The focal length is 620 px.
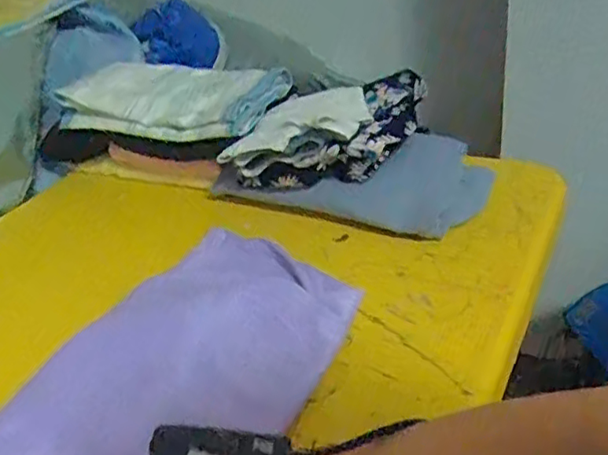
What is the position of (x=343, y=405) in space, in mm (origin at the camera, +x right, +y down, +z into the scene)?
(28, 125, 437)

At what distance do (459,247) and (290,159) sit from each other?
6.84 inches

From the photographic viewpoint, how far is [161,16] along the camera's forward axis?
3.404 feet

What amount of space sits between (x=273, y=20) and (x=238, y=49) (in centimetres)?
16.5

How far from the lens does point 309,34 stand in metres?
0.950

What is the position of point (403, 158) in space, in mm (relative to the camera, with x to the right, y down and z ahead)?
(92, -64, 573)

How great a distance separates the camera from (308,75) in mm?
1017

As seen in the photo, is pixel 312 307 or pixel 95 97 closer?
pixel 312 307

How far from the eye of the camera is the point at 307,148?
1.852 ft

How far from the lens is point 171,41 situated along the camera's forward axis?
3.436 feet

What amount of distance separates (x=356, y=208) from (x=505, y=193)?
0.140 meters

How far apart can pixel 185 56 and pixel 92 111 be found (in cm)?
44.0

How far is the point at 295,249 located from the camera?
570mm

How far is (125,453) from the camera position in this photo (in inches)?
15.38

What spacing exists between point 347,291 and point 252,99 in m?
0.220

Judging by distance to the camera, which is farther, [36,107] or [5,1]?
[5,1]

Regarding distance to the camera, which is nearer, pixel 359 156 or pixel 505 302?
pixel 505 302

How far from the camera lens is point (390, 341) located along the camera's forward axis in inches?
18.90

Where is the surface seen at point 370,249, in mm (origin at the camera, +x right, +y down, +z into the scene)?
(61, 20, 569)

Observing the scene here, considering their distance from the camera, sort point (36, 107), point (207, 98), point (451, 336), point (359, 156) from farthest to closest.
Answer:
point (36, 107), point (207, 98), point (359, 156), point (451, 336)

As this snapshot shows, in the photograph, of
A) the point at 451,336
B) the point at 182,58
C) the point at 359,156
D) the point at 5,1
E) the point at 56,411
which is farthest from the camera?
the point at 182,58

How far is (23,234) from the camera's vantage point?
2.032 feet

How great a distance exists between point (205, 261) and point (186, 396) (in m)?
0.158
